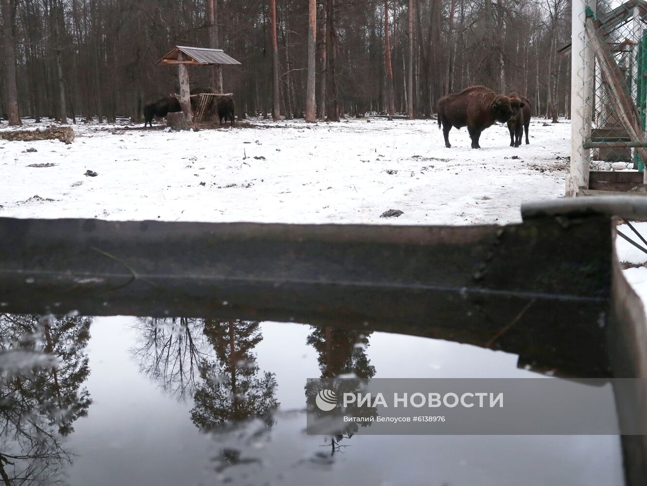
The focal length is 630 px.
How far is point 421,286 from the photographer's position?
314 centimetres

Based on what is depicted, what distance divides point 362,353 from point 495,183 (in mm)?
5322

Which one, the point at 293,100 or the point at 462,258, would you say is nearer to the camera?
the point at 462,258

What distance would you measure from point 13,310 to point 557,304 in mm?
2702

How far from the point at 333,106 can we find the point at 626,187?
21.6 meters

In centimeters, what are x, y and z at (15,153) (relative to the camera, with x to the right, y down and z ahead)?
(-517, -150, 1059)

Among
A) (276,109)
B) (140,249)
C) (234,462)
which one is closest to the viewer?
(234,462)

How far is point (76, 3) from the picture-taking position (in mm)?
29891

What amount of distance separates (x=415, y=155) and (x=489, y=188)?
440 centimetres

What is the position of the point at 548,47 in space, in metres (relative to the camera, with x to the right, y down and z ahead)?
(14.30, -12.43, 40.22)

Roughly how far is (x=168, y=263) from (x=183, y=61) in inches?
618

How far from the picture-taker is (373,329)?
117 inches

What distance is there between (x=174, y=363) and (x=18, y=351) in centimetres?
73

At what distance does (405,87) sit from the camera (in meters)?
42.2

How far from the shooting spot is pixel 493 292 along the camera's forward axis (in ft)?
9.83

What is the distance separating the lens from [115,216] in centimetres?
582

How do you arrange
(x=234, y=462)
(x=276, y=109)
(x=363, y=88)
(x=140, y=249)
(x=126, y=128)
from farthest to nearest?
(x=363, y=88), (x=276, y=109), (x=126, y=128), (x=140, y=249), (x=234, y=462)

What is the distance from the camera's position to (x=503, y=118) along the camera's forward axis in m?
13.3

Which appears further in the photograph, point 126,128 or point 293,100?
point 293,100

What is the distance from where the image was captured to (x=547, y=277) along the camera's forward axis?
113 inches

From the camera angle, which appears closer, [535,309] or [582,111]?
[535,309]

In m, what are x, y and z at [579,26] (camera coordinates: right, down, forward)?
(2.22, -1.88, 5.48)

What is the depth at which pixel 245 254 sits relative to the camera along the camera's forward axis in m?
3.36
